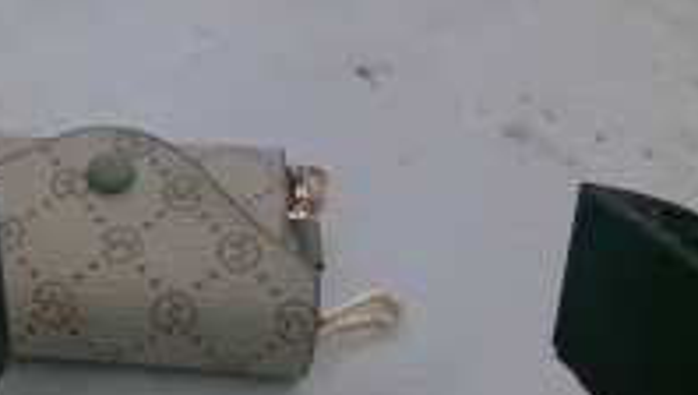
How far into the scene is the beige quilted snap pouch at pixel [139, 262], counting from the camera? Answer: Relative to the camera, the beige quilted snap pouch at pixel [139, 262] sits at a depth of 0.152 m.
please estimate depth for the surface at [509, 220] Answer: The surface at [509, 220] appears at a camera distance of 0.218 m.
what depth is the surface at [107, 139] at Answer: Seen from the camera, the surface at [107, 139] lies at a depth of 0.168 m.
From this vantage point, how far off is the surface at [107, 301]? Answer: The surface at [107, 301] lies at roughly 0.148 m from the camera.
How far does the camera sit from the surface at [421, 82]? Answer: Relative to the camera, the surface at [421, 82] sits at a depth of 0.259 m.
